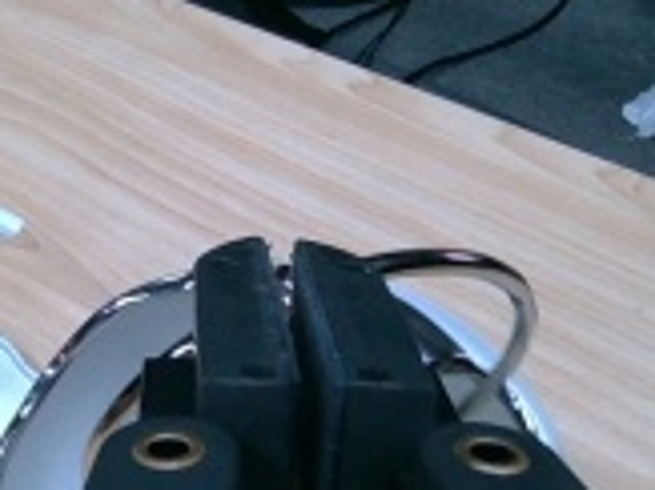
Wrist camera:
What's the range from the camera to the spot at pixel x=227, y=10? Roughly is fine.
About 155 centimeters.
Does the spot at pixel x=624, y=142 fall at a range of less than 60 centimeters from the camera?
No.
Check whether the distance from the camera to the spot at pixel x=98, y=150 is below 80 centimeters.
Yes.
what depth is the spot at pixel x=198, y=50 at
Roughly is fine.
About 45 centimeters.
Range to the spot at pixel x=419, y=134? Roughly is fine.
About 40 centimeters.
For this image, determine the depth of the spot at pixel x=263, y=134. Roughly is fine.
About 40 centimeters.
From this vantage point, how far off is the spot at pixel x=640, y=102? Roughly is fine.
About 138 centimeters.
